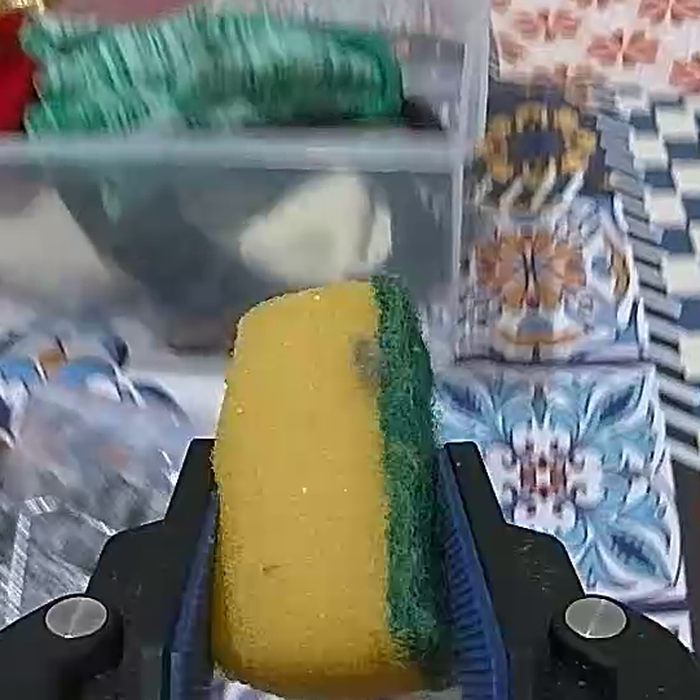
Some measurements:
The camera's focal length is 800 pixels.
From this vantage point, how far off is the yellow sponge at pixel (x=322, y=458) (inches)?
4.1 inches.
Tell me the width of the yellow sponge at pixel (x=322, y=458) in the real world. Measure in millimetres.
29 millimetres.
